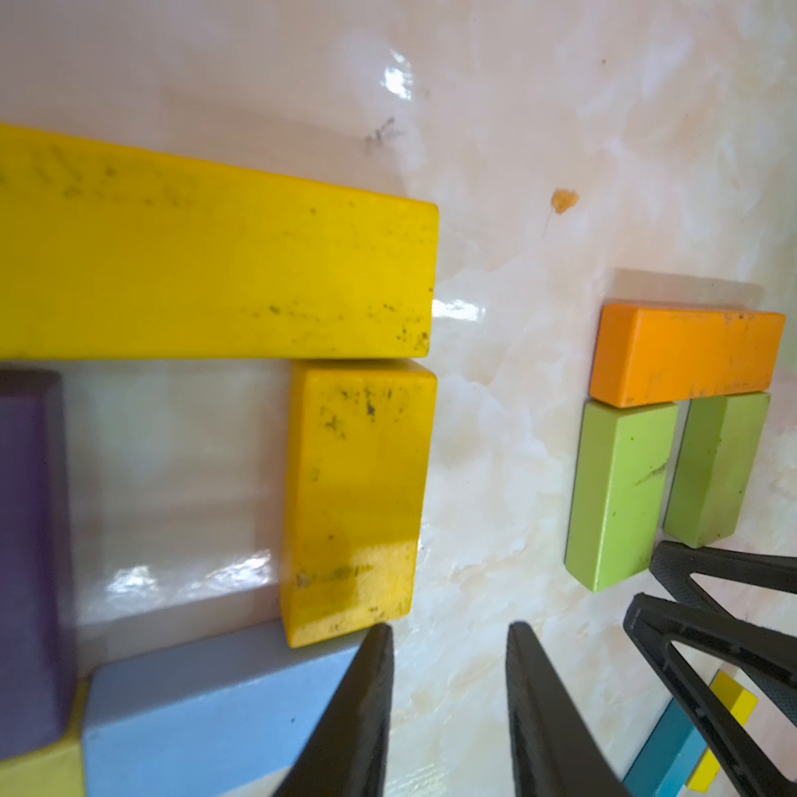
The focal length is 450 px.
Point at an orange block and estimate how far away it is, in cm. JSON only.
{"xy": [671, 353], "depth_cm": 14.0}
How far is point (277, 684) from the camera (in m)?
0.10
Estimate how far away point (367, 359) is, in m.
0.10
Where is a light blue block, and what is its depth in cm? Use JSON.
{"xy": [202, 715], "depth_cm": 9.1}
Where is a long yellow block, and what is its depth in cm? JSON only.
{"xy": [11, 242], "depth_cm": 6.0}
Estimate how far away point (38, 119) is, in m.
0.07
